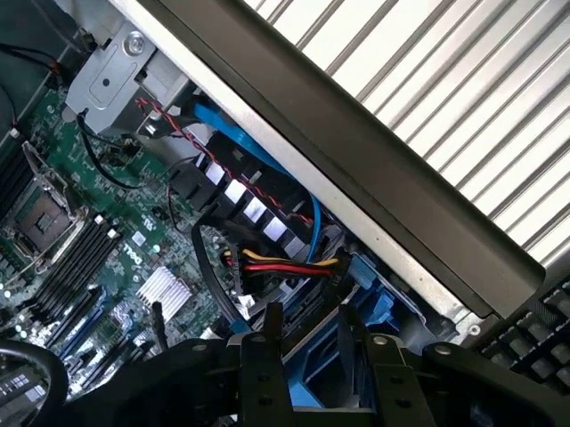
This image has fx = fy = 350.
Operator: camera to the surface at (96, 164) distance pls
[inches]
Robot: 13.9 inches
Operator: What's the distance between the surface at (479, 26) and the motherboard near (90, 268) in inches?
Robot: 17.9 inches
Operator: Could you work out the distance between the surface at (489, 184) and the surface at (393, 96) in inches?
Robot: 4.8 inches
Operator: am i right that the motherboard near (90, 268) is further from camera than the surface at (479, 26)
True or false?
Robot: true
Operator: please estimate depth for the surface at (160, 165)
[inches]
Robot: 14.2 inches
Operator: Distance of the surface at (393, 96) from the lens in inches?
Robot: 13.1 inches
